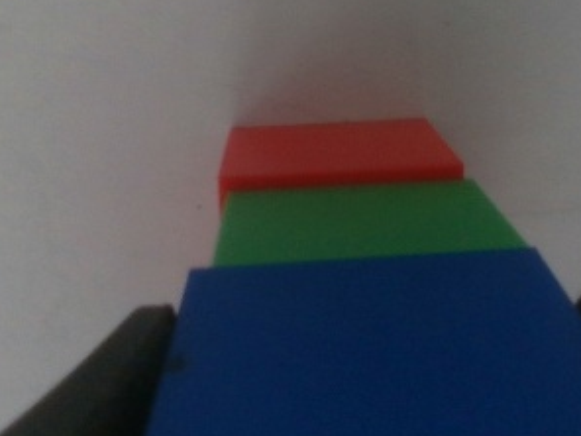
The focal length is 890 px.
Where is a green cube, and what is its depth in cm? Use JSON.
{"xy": [434, 217], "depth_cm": 17.7}
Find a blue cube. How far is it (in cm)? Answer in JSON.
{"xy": [405, 374], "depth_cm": 10.9}
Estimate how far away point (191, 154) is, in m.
0.214
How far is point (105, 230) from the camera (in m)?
0.215
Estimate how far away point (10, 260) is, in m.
0.214
